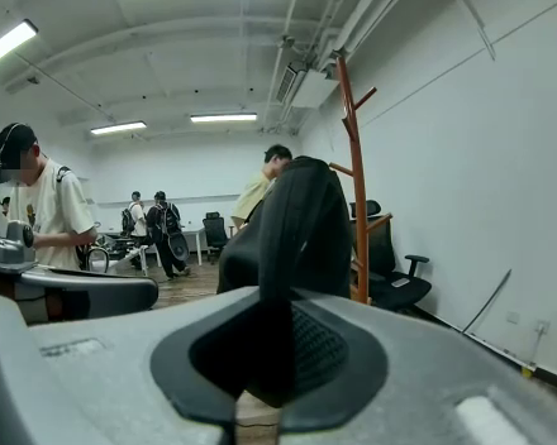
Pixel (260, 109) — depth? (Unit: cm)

368.7

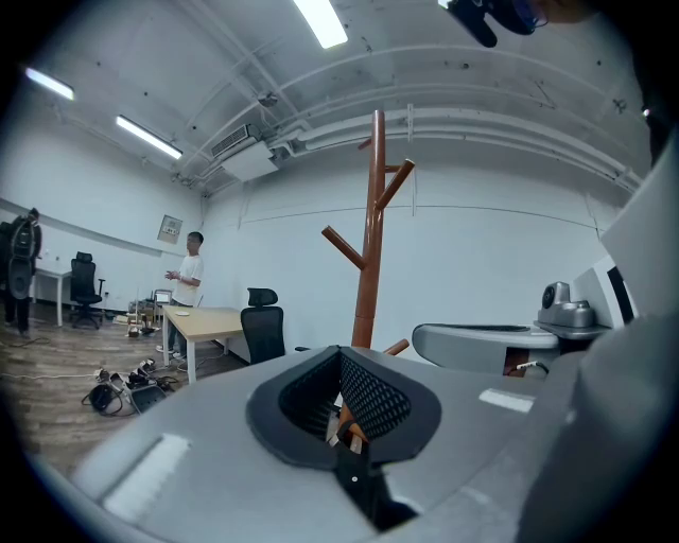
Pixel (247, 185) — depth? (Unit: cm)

267.6

